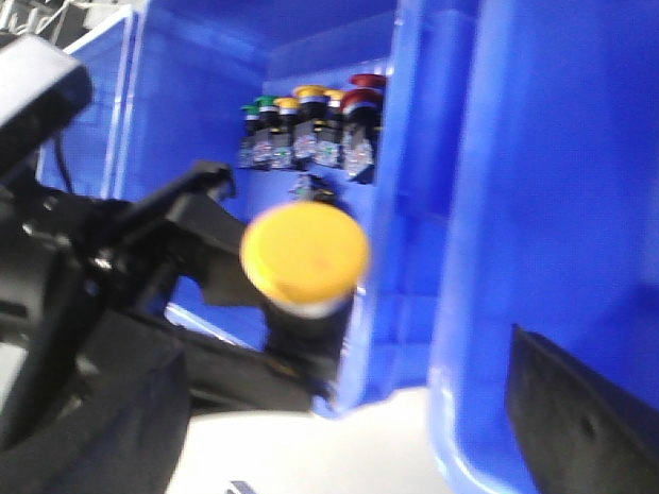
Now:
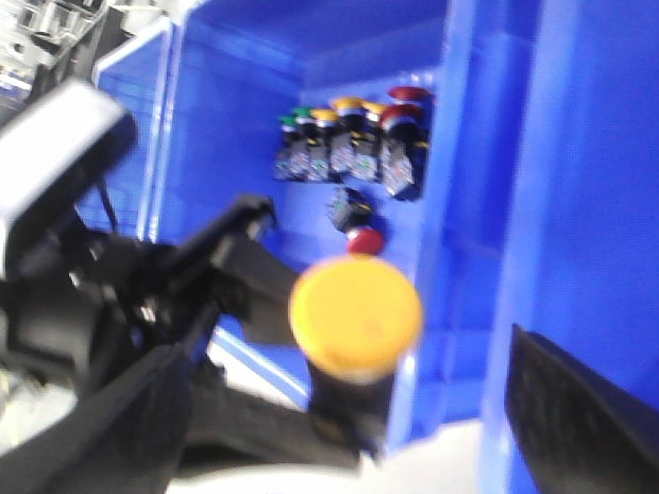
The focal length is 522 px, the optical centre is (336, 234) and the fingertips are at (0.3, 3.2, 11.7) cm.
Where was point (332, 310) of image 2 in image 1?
[283, 249]
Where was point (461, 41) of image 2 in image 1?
[413, 17]
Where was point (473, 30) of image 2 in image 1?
[423, 6]
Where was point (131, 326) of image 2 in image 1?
[86, 276]
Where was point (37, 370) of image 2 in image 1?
out of view
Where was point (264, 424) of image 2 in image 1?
[218, 362]
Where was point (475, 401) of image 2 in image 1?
[428, 365]
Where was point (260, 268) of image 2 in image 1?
[218, 225]
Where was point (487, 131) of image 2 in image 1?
[437, 104]
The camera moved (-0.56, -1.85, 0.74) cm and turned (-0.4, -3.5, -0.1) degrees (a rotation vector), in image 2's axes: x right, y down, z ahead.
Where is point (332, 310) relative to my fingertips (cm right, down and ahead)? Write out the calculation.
In image 1: (283, 249)
Lens distortion: small
Corrected for the turn = (283, 249) rotated by (0.4, 3.5, 0.1) degrees = (315, 245)
Shift in y = 245 − 310 = -65 px
Pixels from centre = 245 − 234 = 11 px
Depth = (focal length × move down − pixels from centre × move ahead) / shift = (522 × (-1.85) − 11 × 0.74) / (-65) = (-965.7 − 8.14) / (-65) = -973.84 / (-65) = 15.0 cm
Right of the camera = (x − centre x) × depth / focal length = (332 − 336) × 15.0 / 522 = -0.1 cm
Down from the camera = (y − centre y) × depth / focal length = (310 − 234) × 15.0 / 522 = 2.2 cm
Offset = (right, down, depth) − fingertips = (-0.1, 2.2, 15.0) − (0.3, 3.2, 11.7) = (-0.4, -1.0, 3.3) cm
Between the fingers? no
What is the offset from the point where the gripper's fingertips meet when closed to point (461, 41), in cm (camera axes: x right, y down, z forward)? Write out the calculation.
In image 1: (413, 17)
Lens distortion: small
Corrected for the turn = (413, 17) rotated by (0.4, 3.5, 0.1) degrees = (447, 10)
Shift in y = 10 − 41 = -31 px
Pixels from centre = 10 − 234 = -224 px
Depth = (focal length × move down − pixels from centre × move ahead) / shift = (522 × (-1.85) − (-224) × 0.74) / (-31) = (-965.7 − (-165.76)) / (-31) = -799.94 / (-31) = 25.8 cm
Right of the camera ≈ 6.1 cm
Down from the camera ≈ -9.4 cm
Offset = (right, down, depth) − fingertips = (6.1, -9.4, 25.8) − (0.3, 3.2, 11.7) = (5.8, -12.6, 14.1) cm
Between the fingers? no
